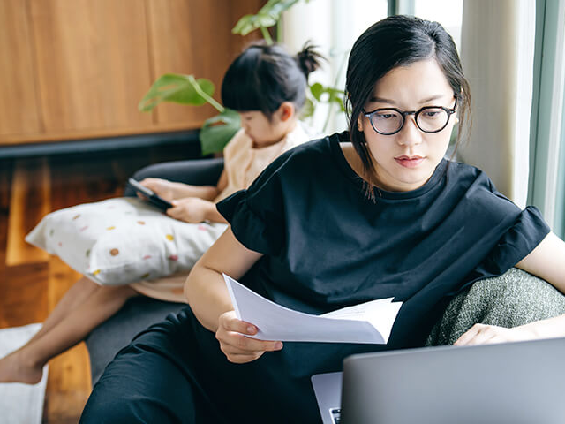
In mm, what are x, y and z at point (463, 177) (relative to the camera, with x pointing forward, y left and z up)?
(1260, -317, 61)

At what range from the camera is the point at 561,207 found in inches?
59.2

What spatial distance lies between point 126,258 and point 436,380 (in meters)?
1.16

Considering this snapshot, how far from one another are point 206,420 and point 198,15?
9.50 ft

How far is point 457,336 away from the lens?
115 cm

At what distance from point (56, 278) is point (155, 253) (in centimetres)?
109

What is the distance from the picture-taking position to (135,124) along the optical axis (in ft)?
13.0

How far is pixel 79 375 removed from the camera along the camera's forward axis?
2221 millimetres

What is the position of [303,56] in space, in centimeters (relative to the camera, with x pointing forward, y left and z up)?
(205, -6, 44)

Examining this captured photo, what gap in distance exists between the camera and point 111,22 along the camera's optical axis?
375cm

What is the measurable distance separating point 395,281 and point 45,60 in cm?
301

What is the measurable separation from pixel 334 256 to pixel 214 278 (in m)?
0.23

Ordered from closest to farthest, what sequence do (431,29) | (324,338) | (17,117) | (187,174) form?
(324,338) < (431,29) < (187,174) < (17,117)

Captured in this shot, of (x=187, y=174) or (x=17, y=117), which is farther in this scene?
(x=17, y=117)

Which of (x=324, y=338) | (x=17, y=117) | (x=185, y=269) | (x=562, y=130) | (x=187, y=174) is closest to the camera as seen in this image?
(x=324, y=338)

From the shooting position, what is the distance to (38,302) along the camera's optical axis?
8.61 ft

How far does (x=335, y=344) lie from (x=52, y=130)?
9.95 ft

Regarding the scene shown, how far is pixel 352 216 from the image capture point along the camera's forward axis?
1.24 metres

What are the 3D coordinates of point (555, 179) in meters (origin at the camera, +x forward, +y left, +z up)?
(1.46, -0.56, 0.07)

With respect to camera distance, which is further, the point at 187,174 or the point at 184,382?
the point at 187,174

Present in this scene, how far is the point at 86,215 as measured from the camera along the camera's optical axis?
194 cm

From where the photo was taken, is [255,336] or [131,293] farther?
[131,293]

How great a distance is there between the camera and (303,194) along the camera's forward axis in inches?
49.9
